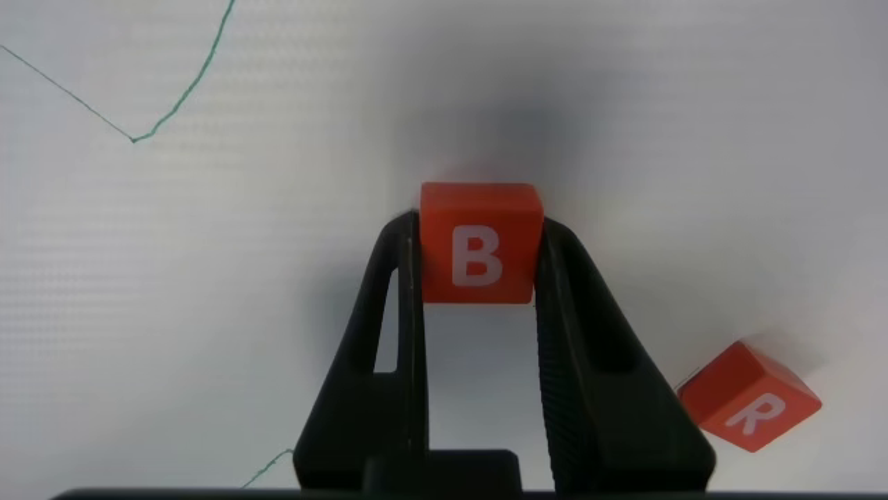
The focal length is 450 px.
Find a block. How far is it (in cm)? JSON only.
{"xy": [479, 217], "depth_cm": 10.6}
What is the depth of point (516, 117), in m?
0.11
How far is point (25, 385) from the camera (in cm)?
15.1
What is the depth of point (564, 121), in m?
0.11
